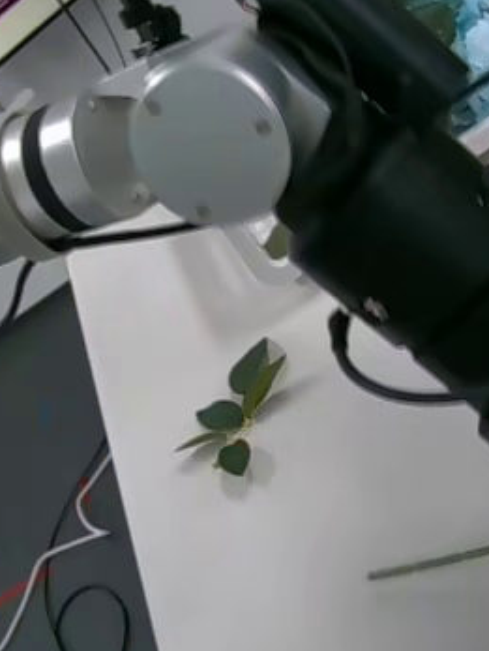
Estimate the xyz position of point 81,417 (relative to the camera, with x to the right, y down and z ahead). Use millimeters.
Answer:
(-475, 269, 2129)

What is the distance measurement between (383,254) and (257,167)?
0.06 m

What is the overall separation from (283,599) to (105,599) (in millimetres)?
1235

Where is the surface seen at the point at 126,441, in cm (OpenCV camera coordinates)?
(-11.1, 11.0, 68.7)

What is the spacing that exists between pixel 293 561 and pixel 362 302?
0.25 m

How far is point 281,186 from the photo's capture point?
292 millimetres

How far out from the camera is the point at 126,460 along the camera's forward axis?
0.67 metres

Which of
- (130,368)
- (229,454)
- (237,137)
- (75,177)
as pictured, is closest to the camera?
(237,137)

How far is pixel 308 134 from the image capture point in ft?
0.95

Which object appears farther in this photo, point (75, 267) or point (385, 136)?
point (75, 267)

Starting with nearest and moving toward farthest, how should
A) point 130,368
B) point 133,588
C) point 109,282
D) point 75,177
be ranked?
point 75,177 → point 130,368 → point 109,282 → point 133,588

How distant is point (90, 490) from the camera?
186.6 centimetres

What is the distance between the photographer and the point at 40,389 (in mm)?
2339

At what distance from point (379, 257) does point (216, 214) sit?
0.07m

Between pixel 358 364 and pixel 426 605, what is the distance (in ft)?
0.72

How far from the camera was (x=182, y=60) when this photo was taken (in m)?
0.28

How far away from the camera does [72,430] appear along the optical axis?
2.11 metres

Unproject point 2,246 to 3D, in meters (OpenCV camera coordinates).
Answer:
(-0.132, -0.043, 0.403)

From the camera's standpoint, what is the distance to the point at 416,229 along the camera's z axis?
0.985ft

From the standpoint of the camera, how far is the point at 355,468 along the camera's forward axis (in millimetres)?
530

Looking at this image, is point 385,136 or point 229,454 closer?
point 385,136

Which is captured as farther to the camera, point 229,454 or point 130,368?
point 130,368

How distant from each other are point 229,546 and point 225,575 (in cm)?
2.3
